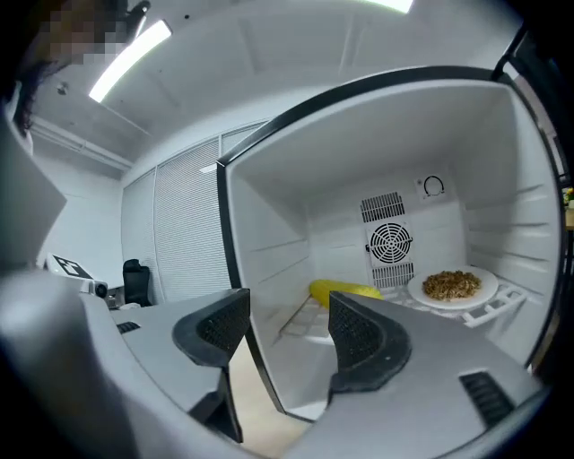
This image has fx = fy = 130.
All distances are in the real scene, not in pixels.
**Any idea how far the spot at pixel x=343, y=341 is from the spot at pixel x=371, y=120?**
Best guess: 18.7 centimetres.

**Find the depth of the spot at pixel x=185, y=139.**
I'd say 141.6 centimetres.

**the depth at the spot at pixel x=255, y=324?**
The depth is 13.9 centimetres.

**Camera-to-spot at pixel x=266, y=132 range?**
Roughly 12.6 centimetres from the viewpoint.

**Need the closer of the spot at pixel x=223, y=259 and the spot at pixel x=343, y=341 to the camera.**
It looks like the spot at pixel x=343, y=341 is nearer.

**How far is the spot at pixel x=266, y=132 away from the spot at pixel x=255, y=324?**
It's about 21.8 centimetres.

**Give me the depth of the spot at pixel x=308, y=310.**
21.2 centimetres.

